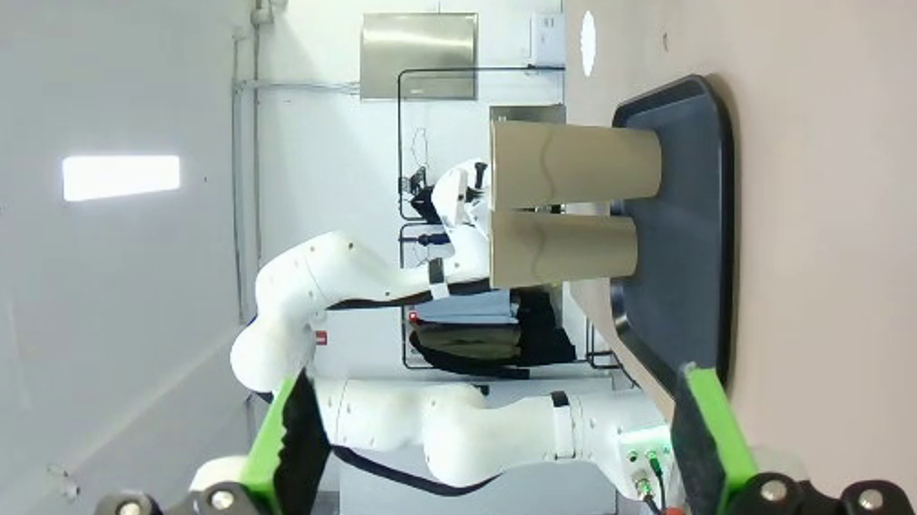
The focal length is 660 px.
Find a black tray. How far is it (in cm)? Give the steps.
Position in the image: (673, 307)
Opposite edges: (672, 84), (672, 389)
Size in pixels = 389 - 84 = 305 px
Physical size ≈ 26.1 cm
Depth = focal length × physical size / size in pixels = 660 × 26.1 / 305 = 56.5 cm
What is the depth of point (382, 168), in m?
4.276
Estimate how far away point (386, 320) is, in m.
4.296
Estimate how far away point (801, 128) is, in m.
0.338
